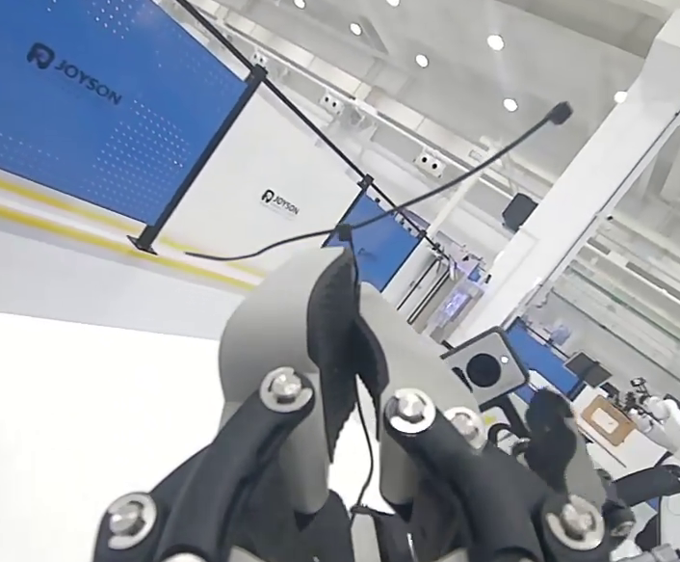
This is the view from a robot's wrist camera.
What's the distance to pixel (200, 515) from the camera position?
0.07 m

Is pixel (522, 57) nearer to the camera than pixel (135, 43), or the other way round?
Pixel (135, 43)

Estimate the camera's range to pixel (238, 239).
3.05 m

Of the two, pixel (220, 275) and pixel (126, 479), which one is farther back?
Pixel (220, 275)

